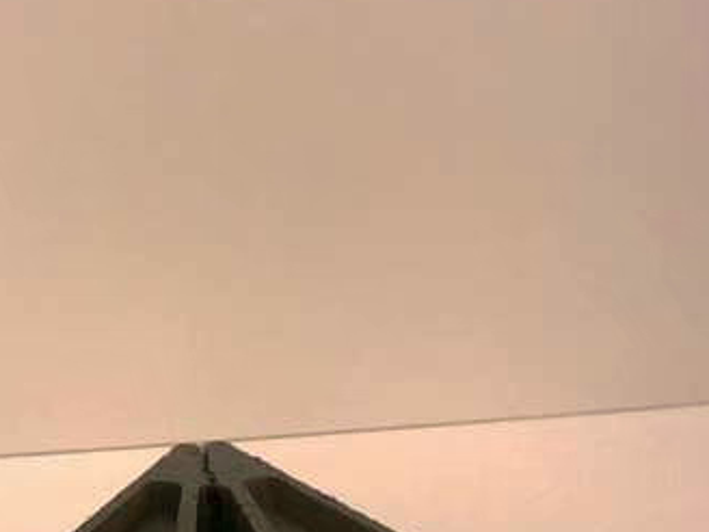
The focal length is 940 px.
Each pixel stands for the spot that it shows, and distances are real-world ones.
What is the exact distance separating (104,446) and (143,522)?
2.187 feet

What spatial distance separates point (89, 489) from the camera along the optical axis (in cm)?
67.6

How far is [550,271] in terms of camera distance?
0.784m

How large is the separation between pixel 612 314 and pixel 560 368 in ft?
0.195

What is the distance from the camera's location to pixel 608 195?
768 millimetres

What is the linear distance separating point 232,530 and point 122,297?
59.5cm

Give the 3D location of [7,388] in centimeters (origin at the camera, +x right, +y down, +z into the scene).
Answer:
(-26.8, 9.5, 69.1)

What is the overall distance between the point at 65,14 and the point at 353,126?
21.4 centimetres

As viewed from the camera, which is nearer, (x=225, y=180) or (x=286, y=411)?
(x=225, y=180)

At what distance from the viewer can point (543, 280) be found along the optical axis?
0.785 meters

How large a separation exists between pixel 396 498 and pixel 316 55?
330 mm

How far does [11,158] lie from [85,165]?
5.1 centimetres

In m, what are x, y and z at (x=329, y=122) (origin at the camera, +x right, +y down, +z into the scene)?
(-0.020, -0.100, 0.672)

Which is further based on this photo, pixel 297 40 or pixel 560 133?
pixel 560 133

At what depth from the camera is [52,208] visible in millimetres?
640

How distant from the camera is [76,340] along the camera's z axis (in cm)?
69.1

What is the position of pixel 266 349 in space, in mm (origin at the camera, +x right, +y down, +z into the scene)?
(-70, 66, 741)

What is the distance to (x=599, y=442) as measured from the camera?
81.2cm

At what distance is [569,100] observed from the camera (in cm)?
72.2

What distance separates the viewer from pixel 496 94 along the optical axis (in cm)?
70.2
